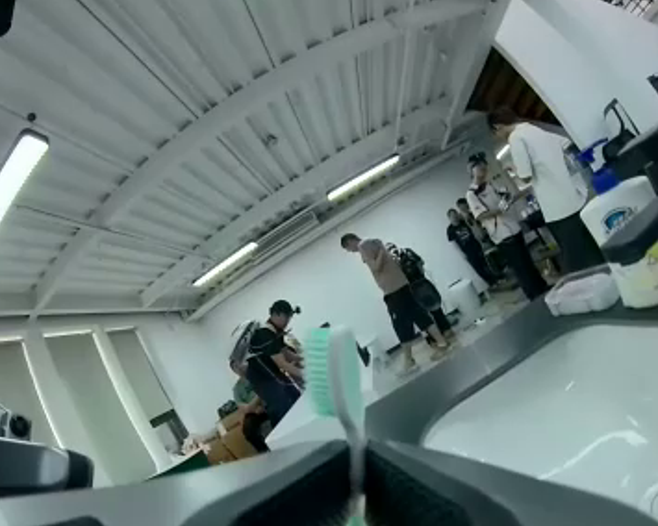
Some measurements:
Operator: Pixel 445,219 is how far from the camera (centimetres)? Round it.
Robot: approximately 427 centimetres
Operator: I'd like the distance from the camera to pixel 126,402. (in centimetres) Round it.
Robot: approximately 292 centimetres
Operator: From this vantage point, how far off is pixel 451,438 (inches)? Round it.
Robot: approximately 11 inches
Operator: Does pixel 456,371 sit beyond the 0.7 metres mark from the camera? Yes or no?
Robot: no
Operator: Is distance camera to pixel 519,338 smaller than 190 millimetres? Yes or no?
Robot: no
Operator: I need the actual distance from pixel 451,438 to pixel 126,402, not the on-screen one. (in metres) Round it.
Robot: approximately 4.11 metres
